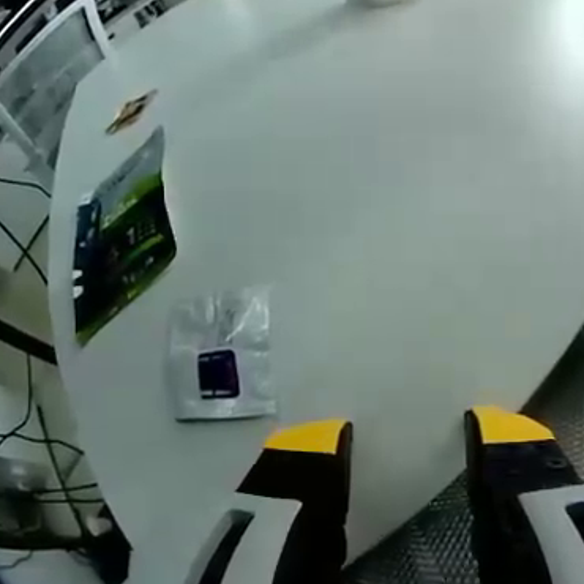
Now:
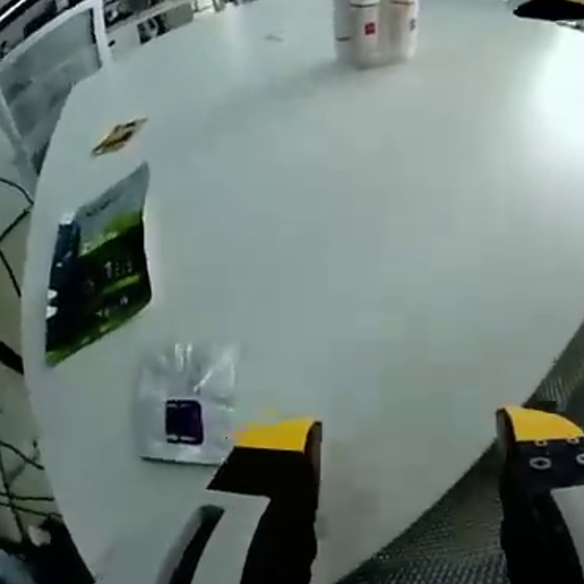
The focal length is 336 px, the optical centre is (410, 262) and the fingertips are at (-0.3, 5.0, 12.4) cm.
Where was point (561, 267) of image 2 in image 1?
out of view
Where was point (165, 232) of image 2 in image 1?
[185, 190]
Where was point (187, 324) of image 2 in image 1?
[214, 272]
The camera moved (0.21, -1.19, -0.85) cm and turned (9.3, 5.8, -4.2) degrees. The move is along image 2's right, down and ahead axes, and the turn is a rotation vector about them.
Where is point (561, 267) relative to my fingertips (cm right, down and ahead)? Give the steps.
In image 1: out of view, so can't triangulate
Depth ≈ 19.7 cm
Right of the camera ≈ 9.5 cm
Down from the camera ≈ 0.3 cm
Offset = (right, down, depth) - fingertips = (9.5, 0.3, 19.7) - (-0.3, 5.0, 12.4) = (9.8, -4.7, 7.3) cm
Is that point where the fingertips would close? no
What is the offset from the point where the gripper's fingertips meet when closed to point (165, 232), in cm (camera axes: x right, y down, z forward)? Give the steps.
In image 1: (185, 190)
Lens distortion: too large to triangulate
Depth ≈ 18.7 cm
Right of the camera ≈ -17.1 cm
Down from the camera ≈ -2.0 cm
Offset = (right, down, depth) - fingertips = (-17.1, -2.0, 18.7) - (-0.3, 5.0, 12.4) = (-16.8, -7.0, 6.3) cm
Is that point where the fingertips would close? no
